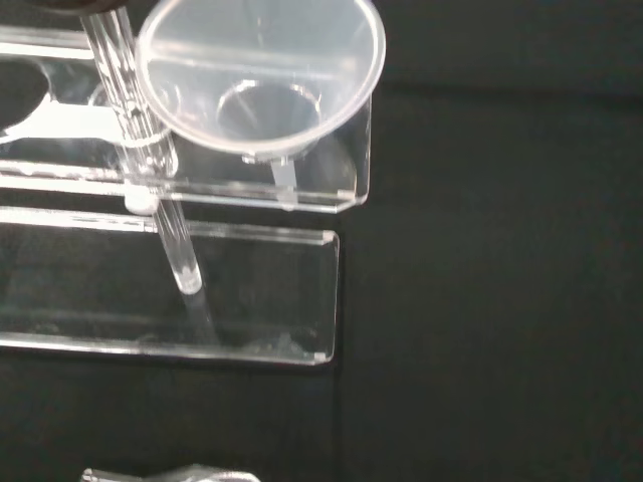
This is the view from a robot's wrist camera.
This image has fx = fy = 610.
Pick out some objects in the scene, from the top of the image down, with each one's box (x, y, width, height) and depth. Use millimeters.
clear plastic funnel: [137, 0, 248, 161]; 254 mm
clear acrylic rack: [0, 0, 385, 366]; 415 mm
clear plastic object: [81, 8, 121, 288]; 246 mm

